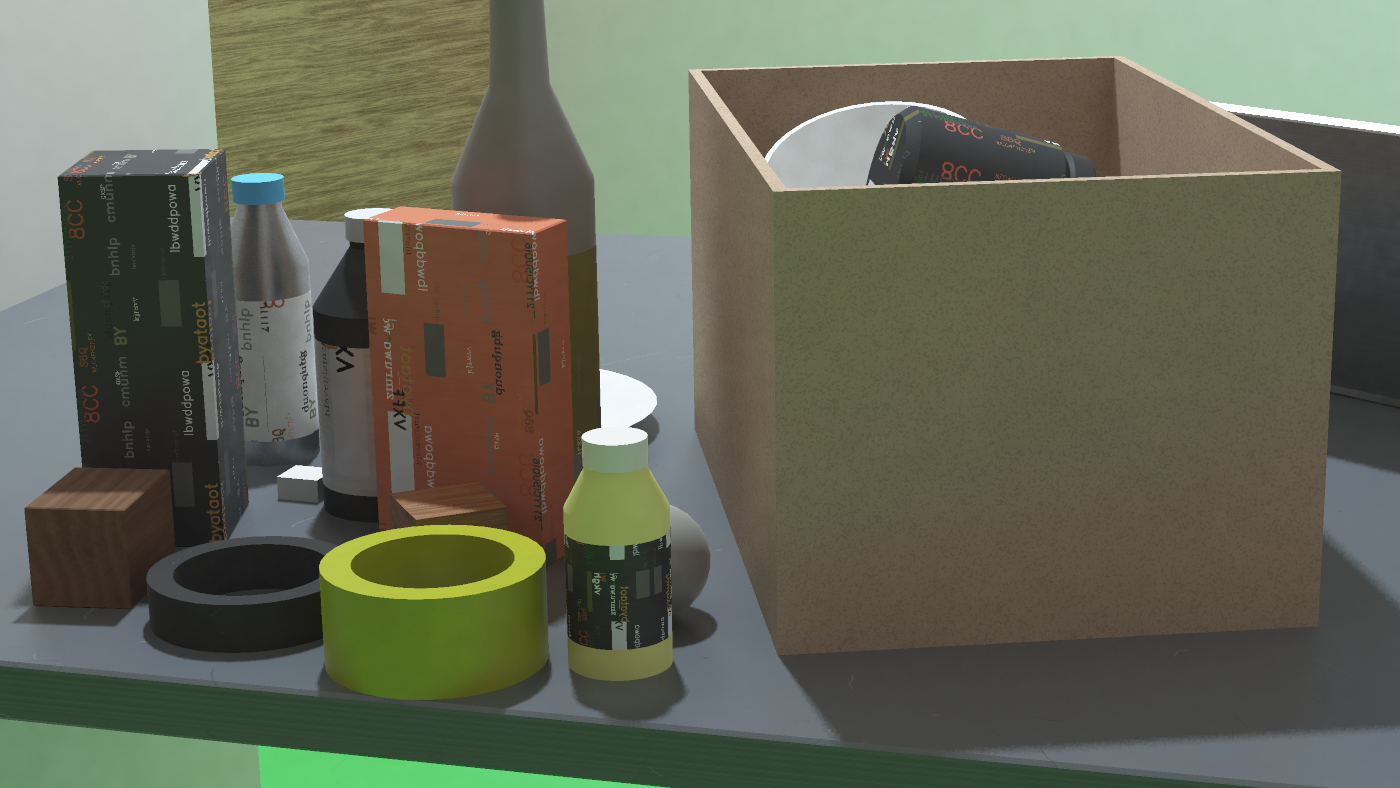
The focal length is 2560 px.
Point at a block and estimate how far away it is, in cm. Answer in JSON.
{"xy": [301, 484], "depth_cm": 143.2}
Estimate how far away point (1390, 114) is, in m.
4.303
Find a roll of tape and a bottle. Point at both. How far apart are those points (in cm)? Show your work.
Roll of tape: pixel (434, 623), depth ~ 114.0 cm
Bottle: pixel (273, 326), depth ~ 147.9 cm
Gap across the image ~ 19.1 cm
Depth gap = 147.9 - 114.0 = 33.9 cm
Distance = sqrt(gap across the image**2 + depth gap**2) = sqrt(19.1**2 + 33.9**2) = 38.9 cm
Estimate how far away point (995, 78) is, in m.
1.515
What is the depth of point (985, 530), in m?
1.190
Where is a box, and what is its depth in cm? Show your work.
Pixel: (472, 361)
Edge pixels: (372, 390), (571, 383)
Apparent size = sqrt((571 - 372)**2 + (390 - 383)**2) = 199 px
True size ~ 10.6 cm
Depth = focal length * true size / apparent size = 2560 * 10.6 / 199 = 136.4 cm
